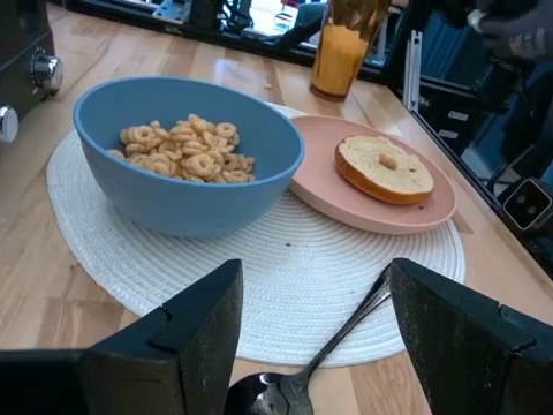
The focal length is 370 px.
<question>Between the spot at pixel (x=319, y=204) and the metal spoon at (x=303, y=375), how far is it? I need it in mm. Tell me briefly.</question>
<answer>150 millimeters or so.</answer>
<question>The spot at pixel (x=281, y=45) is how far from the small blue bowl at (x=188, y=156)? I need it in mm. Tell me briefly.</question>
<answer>About 482 millimeters apart.</answer>
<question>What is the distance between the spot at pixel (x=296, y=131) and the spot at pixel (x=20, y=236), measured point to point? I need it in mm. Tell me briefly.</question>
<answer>Roughly 201 millimeters in a straight line.</answer>
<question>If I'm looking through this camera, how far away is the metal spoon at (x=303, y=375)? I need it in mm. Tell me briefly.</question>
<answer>204 millimeters from the camera.</answer>
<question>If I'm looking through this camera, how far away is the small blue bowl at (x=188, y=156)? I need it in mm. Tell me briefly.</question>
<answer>Around 277 millimeters.</answer>
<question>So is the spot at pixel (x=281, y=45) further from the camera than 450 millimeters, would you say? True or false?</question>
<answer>true</answer>
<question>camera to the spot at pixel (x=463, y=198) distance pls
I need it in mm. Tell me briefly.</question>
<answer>417 millimeters.</answer>
